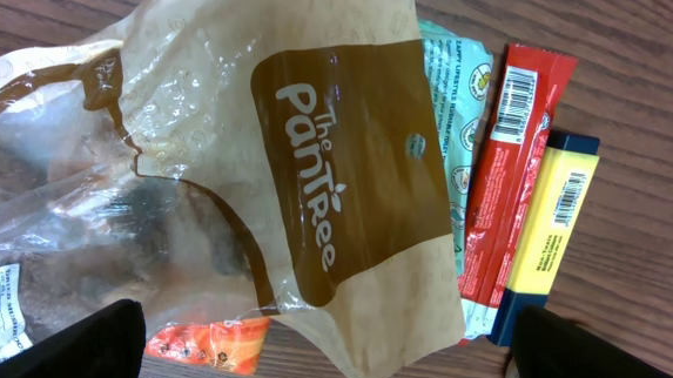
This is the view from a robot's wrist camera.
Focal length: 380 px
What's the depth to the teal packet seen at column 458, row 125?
139 mm
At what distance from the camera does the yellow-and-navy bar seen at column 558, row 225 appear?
188 mm
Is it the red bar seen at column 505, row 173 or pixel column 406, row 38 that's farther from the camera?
The red bar seen at column 505, row 173
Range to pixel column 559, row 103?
184 mm
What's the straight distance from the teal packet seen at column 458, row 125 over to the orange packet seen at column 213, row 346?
139 mm
